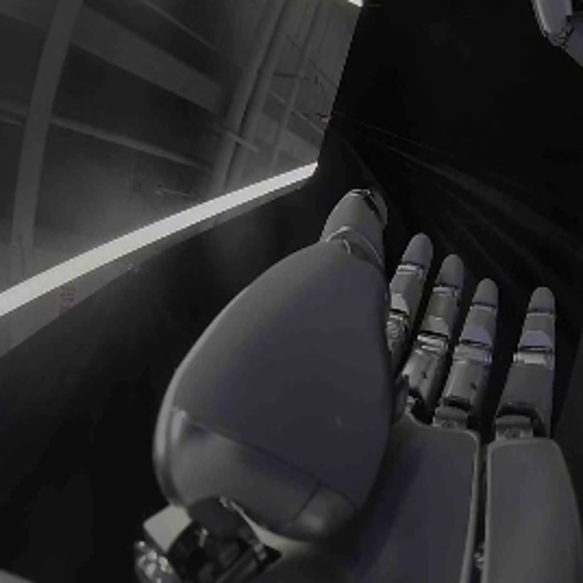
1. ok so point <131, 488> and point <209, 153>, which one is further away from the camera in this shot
point <209, 153>
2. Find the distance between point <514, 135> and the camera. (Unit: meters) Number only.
0.84
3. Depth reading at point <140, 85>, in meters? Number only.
1.82
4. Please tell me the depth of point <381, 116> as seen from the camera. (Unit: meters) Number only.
1.23
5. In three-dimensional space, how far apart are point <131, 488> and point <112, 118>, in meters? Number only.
2.02
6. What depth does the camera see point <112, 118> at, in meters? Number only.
1.77
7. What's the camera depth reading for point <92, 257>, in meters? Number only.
1.26
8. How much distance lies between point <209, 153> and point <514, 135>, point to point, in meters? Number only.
2.39
